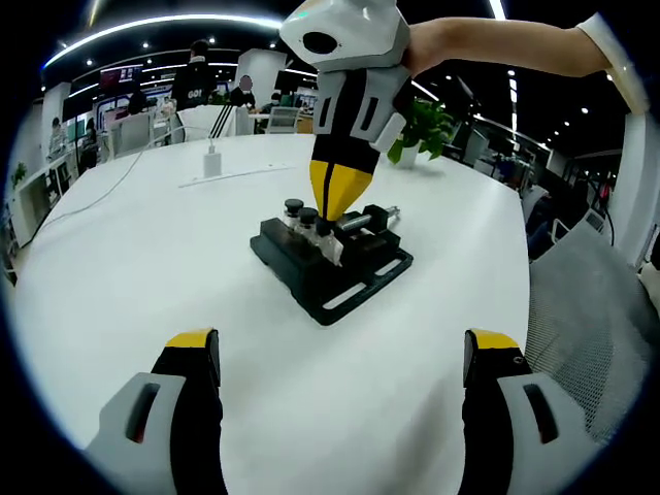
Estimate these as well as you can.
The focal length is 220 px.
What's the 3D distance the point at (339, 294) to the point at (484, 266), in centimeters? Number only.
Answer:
25.1
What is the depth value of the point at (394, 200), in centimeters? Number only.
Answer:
45.6
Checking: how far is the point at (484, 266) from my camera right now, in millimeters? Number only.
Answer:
295
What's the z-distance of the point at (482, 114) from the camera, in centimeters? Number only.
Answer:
394.9
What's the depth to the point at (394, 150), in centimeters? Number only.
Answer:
70.3
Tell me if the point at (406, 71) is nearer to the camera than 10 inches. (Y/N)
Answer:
Y
